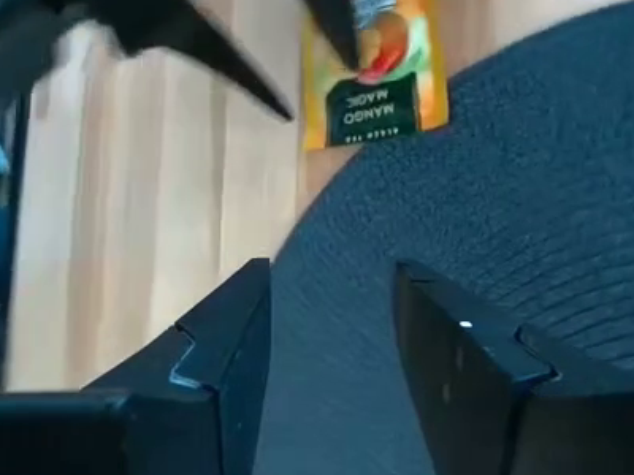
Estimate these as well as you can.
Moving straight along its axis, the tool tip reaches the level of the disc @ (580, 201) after 6.4 cm.
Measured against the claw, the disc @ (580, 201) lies right.
